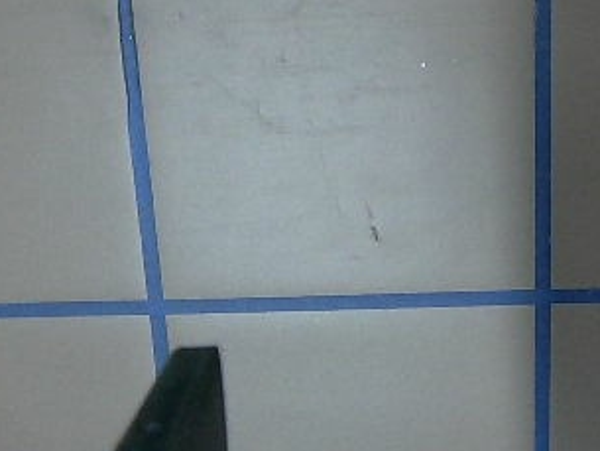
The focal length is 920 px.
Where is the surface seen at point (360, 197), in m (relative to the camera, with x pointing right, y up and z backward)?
(0.036, 0.016, -0.552)

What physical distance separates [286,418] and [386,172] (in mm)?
176

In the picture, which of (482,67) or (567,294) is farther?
(567,294)

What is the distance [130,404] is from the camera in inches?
24.39

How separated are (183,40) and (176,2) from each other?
0.071 ft

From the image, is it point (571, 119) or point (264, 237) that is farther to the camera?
point (264, 237)

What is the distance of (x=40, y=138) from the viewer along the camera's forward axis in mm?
567

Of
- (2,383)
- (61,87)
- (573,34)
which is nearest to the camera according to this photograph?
(573,34)

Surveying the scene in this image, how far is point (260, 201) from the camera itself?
0.56m

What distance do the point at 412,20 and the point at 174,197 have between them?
0.18 metres

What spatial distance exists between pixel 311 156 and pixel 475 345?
0.513 feet

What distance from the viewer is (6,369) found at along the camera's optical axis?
62.3 centimetres

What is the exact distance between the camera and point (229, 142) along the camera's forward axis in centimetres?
55.2

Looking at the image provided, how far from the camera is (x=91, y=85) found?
55.2 centimetres

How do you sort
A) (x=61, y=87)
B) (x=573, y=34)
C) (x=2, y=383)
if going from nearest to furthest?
(x=573, y=34), (x=61, y=87), (x=2, y=383)

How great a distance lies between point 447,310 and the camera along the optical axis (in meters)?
0.57

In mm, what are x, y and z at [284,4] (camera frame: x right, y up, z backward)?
(-9, 125, -520)

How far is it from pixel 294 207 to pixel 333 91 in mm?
75

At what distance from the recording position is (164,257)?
0.58m

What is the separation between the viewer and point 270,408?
0.61m

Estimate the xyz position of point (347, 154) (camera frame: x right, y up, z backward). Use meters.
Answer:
(0.028, 0.042, -0.544)

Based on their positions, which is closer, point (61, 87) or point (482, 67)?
point (482, 67)

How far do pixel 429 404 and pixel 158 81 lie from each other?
0.855ft
